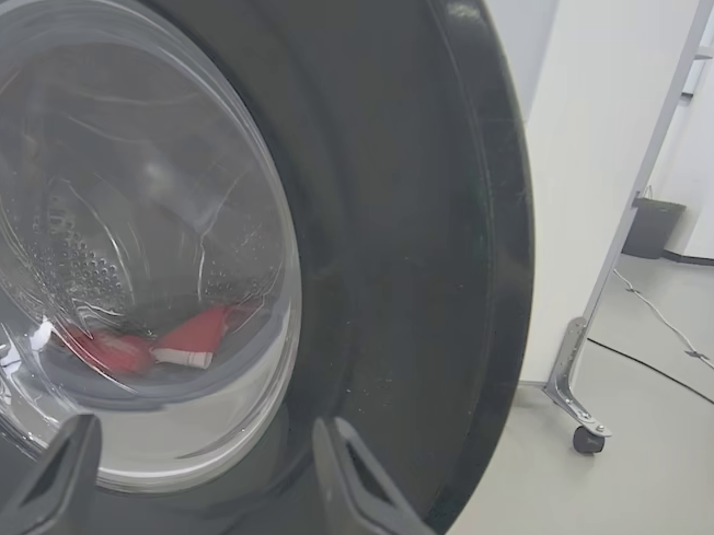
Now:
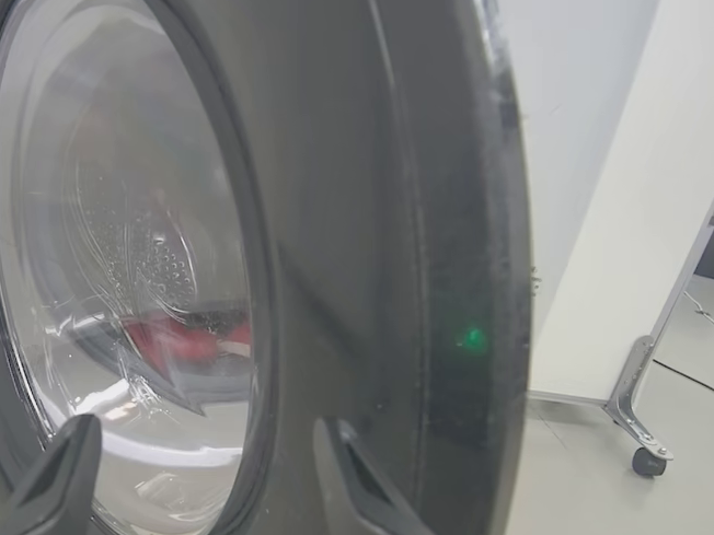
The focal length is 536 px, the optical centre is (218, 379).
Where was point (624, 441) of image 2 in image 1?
[564, 421]
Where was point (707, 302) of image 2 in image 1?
[637, 280]
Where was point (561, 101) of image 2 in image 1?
hidden
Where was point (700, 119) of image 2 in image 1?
[618, 104]
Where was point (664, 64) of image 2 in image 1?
[581, 51]
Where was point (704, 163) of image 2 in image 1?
[624, 147]
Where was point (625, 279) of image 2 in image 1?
[556, 263]
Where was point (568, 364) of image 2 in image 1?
hidden
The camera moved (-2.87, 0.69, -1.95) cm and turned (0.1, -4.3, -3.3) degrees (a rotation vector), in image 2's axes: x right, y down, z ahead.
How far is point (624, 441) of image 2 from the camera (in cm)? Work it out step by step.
Same point in image 1: (564, 421)
Lens distortion: too large to triangulate
Depth ≈ 112.3 cm
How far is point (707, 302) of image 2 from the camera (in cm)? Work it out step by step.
Same point in image 1: (637, 280)
Lens distortion: too large to triangulate
Depth ≈ 211.8 cm
